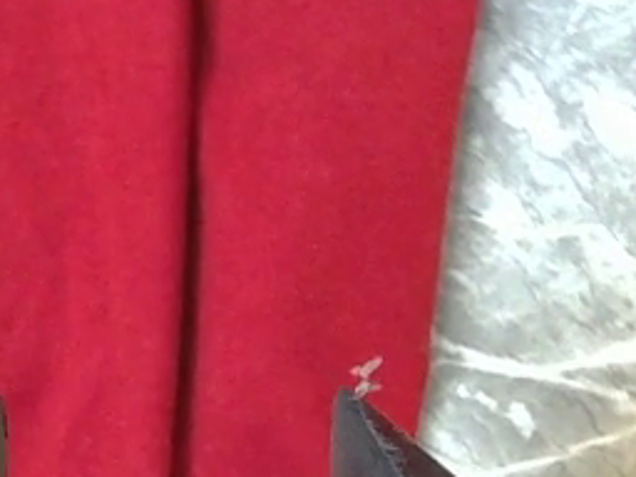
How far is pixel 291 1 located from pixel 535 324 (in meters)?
0.102

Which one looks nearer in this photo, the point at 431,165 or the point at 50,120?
the point at 431,165

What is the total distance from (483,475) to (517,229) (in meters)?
0.064

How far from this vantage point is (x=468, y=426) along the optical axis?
0.256m

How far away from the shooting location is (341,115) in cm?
25.5

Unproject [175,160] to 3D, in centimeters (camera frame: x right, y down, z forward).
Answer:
(-3.8, -2.1, 25.9)

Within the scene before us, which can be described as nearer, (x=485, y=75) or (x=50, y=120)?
(x=485, y=75)

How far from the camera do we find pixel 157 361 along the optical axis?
10.11 inches

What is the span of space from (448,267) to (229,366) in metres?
0.063

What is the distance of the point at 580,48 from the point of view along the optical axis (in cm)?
24.5

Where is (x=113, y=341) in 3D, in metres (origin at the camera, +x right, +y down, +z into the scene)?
(-0.057, 0.028, 0.264)

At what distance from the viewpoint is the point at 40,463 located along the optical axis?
0.277 meters

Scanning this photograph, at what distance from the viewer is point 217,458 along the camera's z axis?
0.266m

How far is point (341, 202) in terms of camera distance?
256 millimetres

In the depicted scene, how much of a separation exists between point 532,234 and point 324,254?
0.171 ft

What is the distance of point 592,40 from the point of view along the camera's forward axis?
0.245 meters

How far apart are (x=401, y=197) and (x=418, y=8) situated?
47mm

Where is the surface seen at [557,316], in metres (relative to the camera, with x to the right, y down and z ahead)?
(0.059, 0.020, 0.250)

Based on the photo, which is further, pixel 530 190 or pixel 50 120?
pixel 50 120

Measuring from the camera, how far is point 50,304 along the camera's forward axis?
0.276 meters

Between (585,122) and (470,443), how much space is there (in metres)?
0.085
